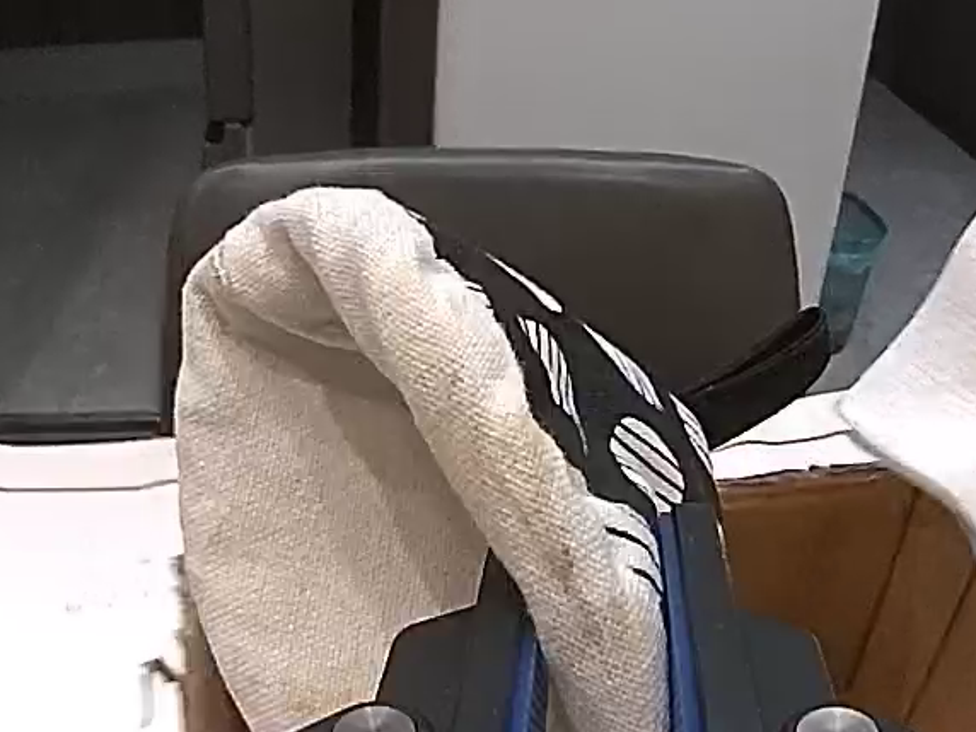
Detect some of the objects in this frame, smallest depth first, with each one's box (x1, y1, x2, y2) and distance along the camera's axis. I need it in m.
dark gray chair: [162, 148, 802, 398]; 0.617 m
teal trash bin: [819, 193, 887, 351]; 1.887 m

